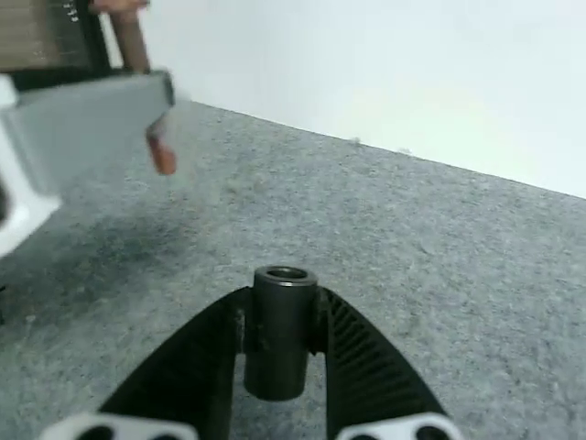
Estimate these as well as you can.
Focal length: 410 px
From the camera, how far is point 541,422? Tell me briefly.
It's 0.215 metres away.
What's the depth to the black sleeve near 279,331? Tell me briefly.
Looks like 0.120 metres.
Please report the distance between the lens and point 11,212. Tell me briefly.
0.106 metres or so.
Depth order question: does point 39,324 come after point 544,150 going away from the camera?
No.
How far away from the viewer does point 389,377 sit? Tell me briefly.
Roughly 0.090 metres from the viewpoint.
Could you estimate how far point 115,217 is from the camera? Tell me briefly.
Approximately 0.366 metres.
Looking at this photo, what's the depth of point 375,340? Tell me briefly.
Roughly 0.103 metres from the viewpoint.
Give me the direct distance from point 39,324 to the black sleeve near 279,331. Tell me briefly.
That's roughly 0.219 metres.
